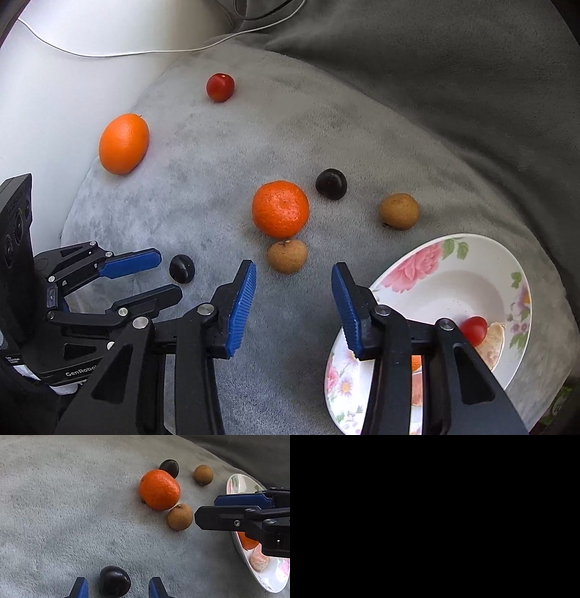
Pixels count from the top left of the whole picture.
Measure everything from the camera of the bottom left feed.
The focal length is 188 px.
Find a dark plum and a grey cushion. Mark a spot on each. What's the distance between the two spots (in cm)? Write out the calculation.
Dark plum: pixel (114, 581), depth ≈ 13.0 cm
Grey cushion: pixel (15, 520), depth ≈ 13.6 cm
Gap across the image ≈ 9.3 cm
Depth gap = 13.6 − 13.0 = 0.6 cm
Straight-line distance = √(gap across the image² + depth gap²) = √(9.3² + 0.6²) = 9.3 cm
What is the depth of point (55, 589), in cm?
12.8
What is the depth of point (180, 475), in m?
0.22
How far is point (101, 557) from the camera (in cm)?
15.0
